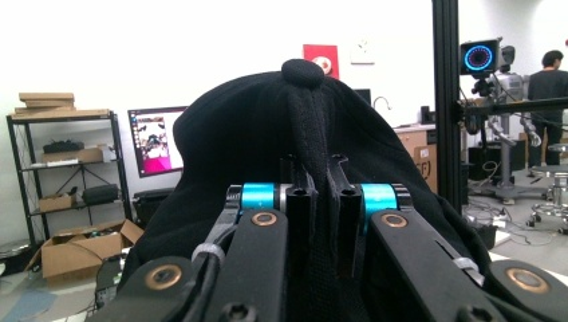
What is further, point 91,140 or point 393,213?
point 91,140

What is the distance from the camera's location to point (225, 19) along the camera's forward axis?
2.98 meters

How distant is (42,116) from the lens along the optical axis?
2351mm

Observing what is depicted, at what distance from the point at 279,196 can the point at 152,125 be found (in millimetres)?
1660

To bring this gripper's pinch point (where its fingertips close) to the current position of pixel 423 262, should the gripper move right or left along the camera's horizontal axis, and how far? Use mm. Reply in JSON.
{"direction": "right", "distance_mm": 18}

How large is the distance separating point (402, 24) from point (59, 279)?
4.46 m

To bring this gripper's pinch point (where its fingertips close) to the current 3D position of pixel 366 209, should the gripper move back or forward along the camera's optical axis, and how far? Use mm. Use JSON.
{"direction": "back", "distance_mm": 30}

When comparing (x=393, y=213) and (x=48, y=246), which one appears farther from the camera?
(x=48, y=246)

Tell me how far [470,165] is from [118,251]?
12.305ft

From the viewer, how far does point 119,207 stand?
274.4 cm

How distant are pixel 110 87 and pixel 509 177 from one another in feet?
14.02

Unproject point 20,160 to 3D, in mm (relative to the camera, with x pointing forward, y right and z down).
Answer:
(2390, -2182, -4)

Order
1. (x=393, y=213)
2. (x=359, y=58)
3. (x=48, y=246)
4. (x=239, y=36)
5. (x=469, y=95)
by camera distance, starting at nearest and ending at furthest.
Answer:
1. (x=393, y=213)
2. (x=469, y=95)
3. (x=48, y=246)
4. (x=239, y=36)
5. (x=359, y=58)

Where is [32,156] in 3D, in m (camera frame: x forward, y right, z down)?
(2.522, -2.198, -0.039)

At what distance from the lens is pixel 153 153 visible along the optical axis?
158.2cm

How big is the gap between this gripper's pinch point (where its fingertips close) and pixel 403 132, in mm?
3540

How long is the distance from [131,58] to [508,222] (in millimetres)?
3666

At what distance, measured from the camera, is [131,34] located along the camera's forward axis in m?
2.67

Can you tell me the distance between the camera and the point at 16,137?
2386 millimetres

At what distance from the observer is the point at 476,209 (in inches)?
111.68

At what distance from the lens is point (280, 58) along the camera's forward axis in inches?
127.42

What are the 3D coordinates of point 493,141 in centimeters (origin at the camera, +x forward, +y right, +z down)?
(354.9, 257.5, -23.6)

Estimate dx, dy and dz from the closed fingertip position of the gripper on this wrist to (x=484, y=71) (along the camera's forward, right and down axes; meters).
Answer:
(1.023, 0.779, -0.358)

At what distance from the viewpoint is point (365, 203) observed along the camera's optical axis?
3.30 inches

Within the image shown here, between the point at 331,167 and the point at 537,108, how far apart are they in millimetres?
1347

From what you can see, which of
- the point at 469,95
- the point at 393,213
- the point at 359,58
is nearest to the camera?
the point at 393,213

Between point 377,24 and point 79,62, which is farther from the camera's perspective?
point 377,24
